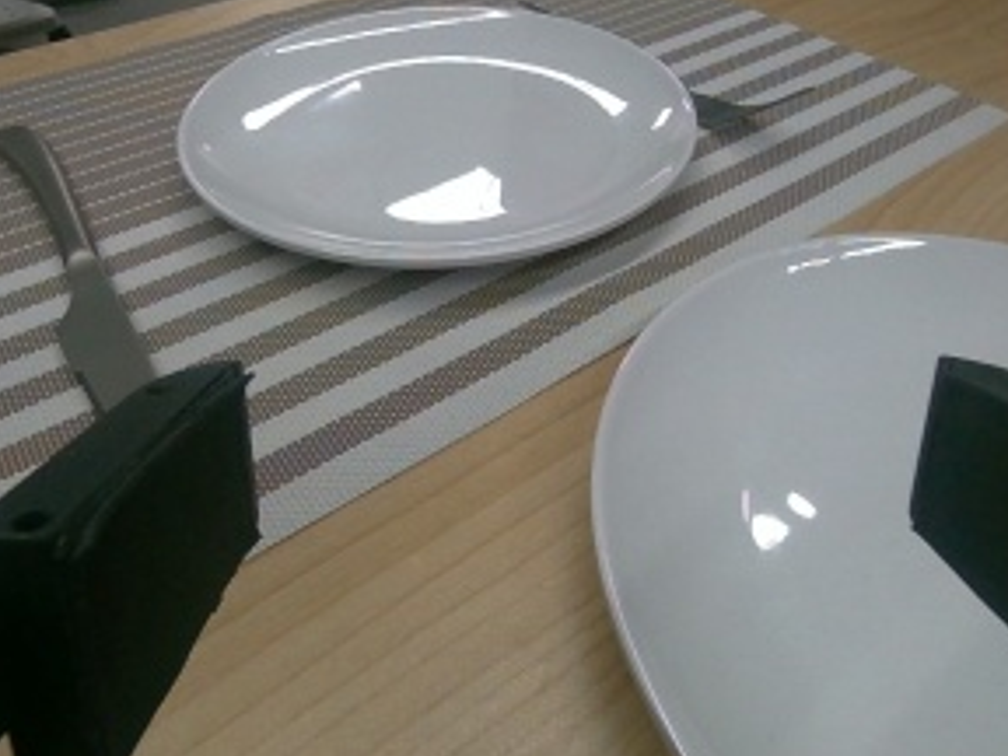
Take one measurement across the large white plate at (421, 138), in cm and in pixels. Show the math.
Real size ≈ 19.3 cm
Opposite edges: (180, 138), (694, 138)
Apparent size = 694 - 180 = 514 px
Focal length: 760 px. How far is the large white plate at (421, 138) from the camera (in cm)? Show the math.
Distance from the camera = focal length * real size / apparent size = 760 * 19.3 / 514 = 28.5 cm
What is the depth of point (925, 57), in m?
0.376
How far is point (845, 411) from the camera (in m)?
0.210
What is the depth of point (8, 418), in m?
0.212
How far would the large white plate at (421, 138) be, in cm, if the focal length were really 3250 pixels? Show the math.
Distance from the camera = focal length * real size / apparent size = 3250 * 19.3 / 514 = 122.0 cm
